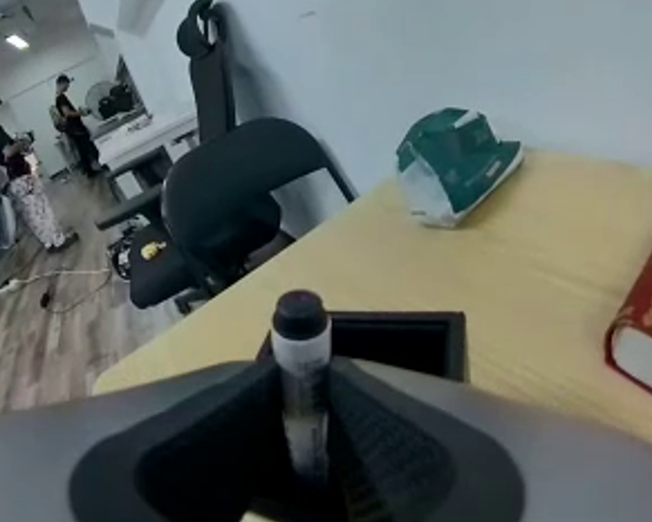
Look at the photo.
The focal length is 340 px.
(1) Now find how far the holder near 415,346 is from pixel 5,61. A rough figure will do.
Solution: 233 inches
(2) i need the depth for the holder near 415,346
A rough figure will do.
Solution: 6 inches
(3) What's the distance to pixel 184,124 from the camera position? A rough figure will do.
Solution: 59 inches
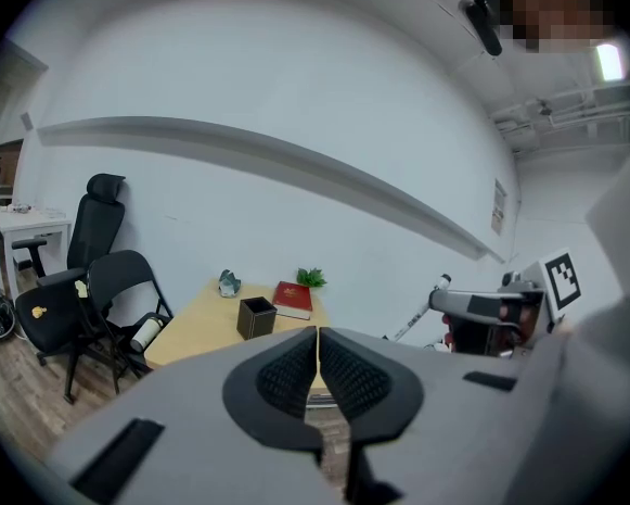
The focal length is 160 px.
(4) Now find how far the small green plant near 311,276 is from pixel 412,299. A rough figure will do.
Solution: 36 inches
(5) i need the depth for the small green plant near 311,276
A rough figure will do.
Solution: 38 inches
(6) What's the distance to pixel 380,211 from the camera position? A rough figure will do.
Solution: 40 inches
